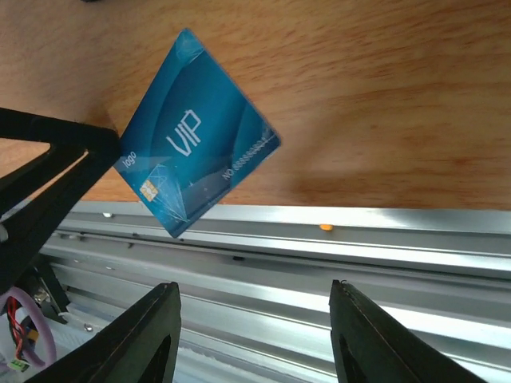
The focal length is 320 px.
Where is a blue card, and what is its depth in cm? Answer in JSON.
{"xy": [196, 137], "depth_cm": 12.7}
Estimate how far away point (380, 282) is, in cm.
12.7
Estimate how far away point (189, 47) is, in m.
0.111
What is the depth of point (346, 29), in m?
0.085
